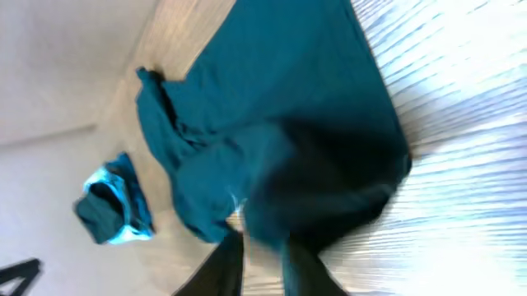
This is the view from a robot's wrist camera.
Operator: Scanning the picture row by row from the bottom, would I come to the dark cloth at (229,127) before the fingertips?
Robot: No
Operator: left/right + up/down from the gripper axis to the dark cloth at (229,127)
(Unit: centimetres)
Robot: Left 5.4 centimetres and down 7.8 centimetres
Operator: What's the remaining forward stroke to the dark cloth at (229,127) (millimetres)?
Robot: 332 millimetres
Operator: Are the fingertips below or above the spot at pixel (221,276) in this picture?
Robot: Above
